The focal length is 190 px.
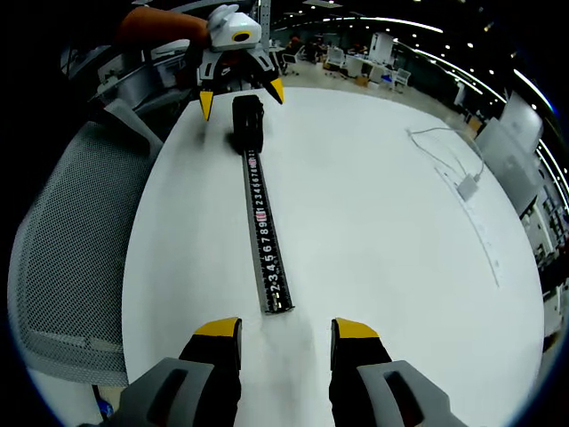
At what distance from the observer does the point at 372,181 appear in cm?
26.1

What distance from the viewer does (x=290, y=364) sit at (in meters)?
0.13

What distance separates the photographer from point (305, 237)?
0.664 feet

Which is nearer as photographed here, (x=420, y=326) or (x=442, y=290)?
(x=420, y=326)

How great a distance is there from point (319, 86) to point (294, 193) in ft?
10.39

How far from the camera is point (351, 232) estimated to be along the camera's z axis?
8.24 inches

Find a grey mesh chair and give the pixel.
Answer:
(72, 231)

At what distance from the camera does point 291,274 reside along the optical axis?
0.588ft

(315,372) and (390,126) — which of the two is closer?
(315,372)

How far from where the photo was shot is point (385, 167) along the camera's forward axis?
284 mm

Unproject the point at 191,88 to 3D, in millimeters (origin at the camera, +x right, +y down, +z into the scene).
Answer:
(-546, -790, 757)

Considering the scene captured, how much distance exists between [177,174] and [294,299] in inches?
9.89

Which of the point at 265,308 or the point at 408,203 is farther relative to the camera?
the point at 408,203

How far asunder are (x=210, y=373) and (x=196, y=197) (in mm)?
222

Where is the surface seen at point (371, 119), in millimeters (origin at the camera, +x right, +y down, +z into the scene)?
(219, -279, 398)

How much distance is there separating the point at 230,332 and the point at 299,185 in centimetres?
19.8

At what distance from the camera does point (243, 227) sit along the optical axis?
0.679 ft

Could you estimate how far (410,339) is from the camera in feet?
0.47
